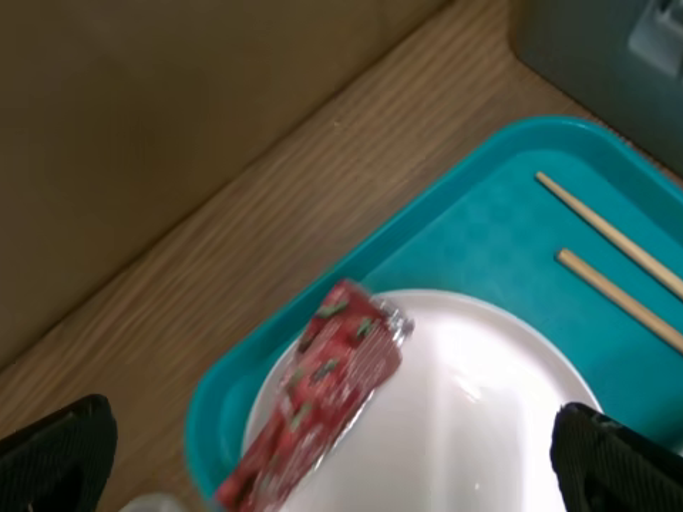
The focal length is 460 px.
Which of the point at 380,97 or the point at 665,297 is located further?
the point at 380,97

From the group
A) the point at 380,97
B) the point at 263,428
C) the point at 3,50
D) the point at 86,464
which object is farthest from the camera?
the point at 380,97

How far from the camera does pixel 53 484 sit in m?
0.075

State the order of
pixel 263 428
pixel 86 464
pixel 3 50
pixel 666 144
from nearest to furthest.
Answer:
pixel 86 464
pixel 3 50
pixel 263 428
pixel 666 144

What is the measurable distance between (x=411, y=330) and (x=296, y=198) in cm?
11.8

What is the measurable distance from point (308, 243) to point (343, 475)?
0.450ft

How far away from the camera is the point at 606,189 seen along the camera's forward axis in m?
0.265

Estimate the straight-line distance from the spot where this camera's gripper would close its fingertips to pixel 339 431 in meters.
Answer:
0.149

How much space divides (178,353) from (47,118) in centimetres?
15.8

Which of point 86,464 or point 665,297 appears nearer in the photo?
point 86,464

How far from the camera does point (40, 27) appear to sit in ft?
0.554

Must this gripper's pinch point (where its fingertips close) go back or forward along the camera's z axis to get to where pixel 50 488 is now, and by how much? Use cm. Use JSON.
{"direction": "back", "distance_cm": 2.0}

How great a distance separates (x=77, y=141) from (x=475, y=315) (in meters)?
0.218

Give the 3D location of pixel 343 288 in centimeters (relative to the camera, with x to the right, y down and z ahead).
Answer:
(0.1, 1.6, 23.0)

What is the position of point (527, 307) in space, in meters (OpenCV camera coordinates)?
(0.104, 0.029, 0.259)

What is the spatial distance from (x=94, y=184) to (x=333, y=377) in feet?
0.533

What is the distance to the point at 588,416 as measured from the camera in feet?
0.278

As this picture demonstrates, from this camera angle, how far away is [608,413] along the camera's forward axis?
238mm

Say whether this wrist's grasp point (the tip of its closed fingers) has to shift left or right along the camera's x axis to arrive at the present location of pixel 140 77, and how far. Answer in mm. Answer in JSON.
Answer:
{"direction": "left", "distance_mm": 91}

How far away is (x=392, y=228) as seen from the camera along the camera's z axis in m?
0.273

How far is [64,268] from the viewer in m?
0.281

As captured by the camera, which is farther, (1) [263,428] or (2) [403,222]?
(2) [403,222]

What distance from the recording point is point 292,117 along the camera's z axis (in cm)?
31.0

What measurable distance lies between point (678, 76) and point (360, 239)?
0.596 ft

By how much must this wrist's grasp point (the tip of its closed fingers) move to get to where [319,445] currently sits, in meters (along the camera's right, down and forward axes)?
(-0.009, 0.061, 0.136)

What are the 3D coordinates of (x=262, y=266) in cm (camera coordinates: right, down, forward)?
(-5.1, 0.7, 29.9)

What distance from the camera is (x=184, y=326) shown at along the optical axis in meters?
0.300
